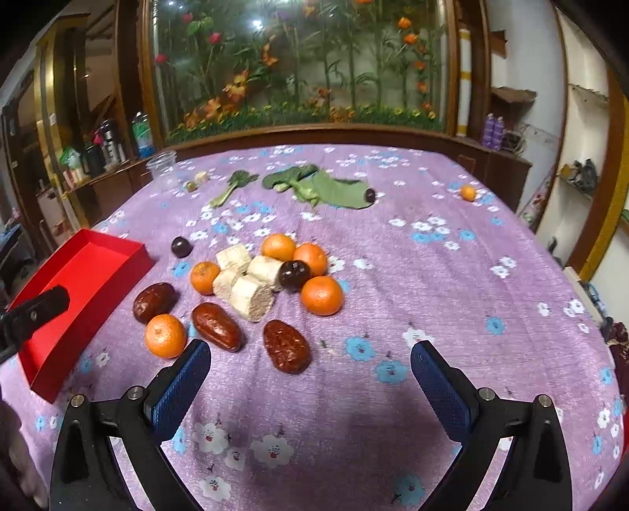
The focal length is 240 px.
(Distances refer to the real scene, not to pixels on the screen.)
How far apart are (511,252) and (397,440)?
0.974 ft

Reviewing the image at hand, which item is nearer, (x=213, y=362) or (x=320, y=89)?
(x=213, y=362)

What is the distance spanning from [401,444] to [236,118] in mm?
1520

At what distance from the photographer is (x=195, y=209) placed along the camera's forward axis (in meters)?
0.376

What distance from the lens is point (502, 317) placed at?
0.595 feet

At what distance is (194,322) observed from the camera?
0.177 m

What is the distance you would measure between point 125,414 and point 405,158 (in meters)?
0.681

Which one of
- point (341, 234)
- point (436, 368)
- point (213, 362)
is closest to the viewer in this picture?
point (436, 368)

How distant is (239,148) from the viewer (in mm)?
1206

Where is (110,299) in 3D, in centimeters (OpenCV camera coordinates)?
(-22.9, 3.2, 20.4)

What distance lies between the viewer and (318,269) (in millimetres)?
223

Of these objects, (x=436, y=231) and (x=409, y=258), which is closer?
(x=409, y=258)

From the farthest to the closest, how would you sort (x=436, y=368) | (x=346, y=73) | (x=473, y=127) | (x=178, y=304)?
(x=473, y=127), (x=346, y=73), (x=178, y=304), (x=436, y=368)

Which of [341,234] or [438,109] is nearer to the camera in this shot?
[341,234]

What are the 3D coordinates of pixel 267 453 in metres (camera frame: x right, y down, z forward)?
(-0.027, 0.114, 0.118)

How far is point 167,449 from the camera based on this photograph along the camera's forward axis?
11.1cm

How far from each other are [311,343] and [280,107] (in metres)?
1.383

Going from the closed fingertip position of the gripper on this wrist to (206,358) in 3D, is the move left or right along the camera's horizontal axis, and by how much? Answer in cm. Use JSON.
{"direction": "left", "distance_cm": 4.8}

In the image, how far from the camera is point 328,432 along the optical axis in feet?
0.421

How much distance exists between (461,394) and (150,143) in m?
1.734

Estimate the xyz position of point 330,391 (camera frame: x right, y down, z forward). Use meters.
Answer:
(0.013, 0.082, 0.151)

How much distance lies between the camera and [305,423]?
13.3 cm

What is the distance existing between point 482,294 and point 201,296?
0.289 meters

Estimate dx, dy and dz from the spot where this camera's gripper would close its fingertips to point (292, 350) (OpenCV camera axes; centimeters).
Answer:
(-1.3, 1.6, 2.4)

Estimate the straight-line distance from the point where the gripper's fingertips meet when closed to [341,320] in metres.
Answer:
0.073

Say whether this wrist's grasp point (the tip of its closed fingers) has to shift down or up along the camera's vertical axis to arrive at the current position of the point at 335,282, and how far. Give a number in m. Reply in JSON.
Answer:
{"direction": "up", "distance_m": 0.027}

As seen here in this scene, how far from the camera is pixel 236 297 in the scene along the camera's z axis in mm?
189
